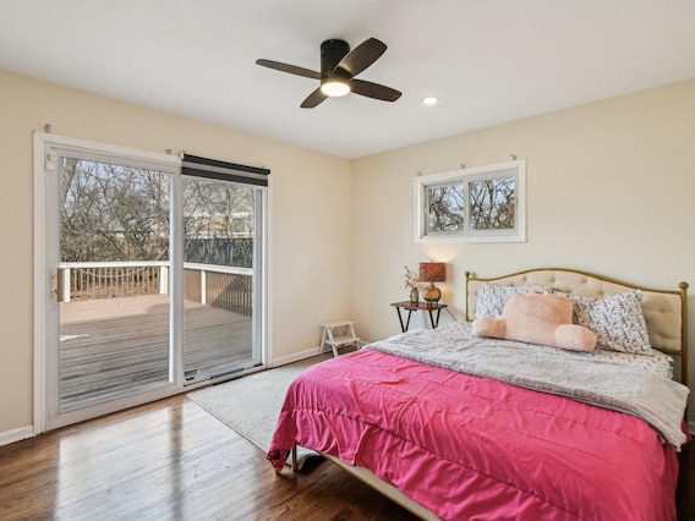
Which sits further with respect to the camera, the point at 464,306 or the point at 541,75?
the point at 464,306

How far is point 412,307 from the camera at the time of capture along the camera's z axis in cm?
398

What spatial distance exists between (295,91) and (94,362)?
285cm

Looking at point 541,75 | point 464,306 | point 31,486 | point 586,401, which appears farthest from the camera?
point 464,306

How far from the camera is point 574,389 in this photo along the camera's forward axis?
1804 mm

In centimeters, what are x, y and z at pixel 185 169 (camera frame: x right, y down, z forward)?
(-153, -86, 338)

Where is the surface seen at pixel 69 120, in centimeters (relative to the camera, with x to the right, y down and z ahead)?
(-216, -109, 275)

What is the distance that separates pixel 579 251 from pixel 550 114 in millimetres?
1270

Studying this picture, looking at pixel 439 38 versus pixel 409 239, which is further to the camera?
pixel 409 239

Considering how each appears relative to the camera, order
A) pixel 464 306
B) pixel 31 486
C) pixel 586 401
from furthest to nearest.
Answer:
pixel 464 306, pixel 31 486, pixel 586 401

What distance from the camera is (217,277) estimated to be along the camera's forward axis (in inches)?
148

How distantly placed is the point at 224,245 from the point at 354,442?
2582mm

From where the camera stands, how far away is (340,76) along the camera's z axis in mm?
2103

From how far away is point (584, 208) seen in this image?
3.17 metres

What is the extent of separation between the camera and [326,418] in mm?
2031

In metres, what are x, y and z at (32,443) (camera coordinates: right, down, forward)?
(-2.24, 1.30, 2.52)

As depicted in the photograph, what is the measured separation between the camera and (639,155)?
2.91m

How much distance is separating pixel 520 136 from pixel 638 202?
1.14 meters

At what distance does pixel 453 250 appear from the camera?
13.2ft

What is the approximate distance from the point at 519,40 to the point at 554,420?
6.90 ft

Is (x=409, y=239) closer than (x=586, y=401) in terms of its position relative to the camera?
No

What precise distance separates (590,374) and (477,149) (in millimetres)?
2505

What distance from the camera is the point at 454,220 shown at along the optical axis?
412cm
